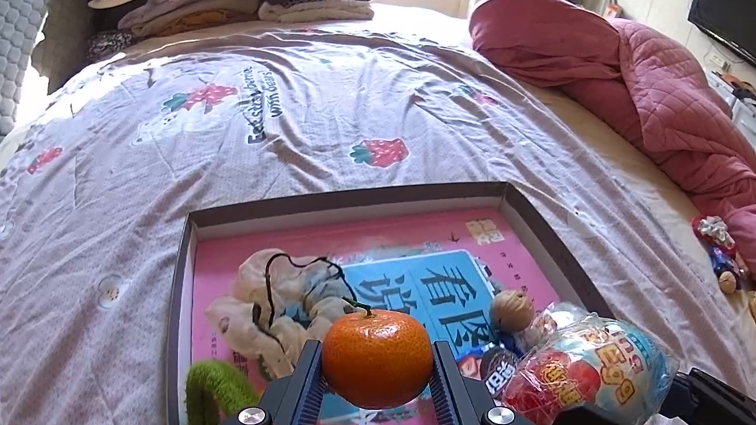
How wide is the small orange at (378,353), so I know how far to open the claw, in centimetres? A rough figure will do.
4 centimetres.
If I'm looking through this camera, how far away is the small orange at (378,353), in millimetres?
102 millimetres.
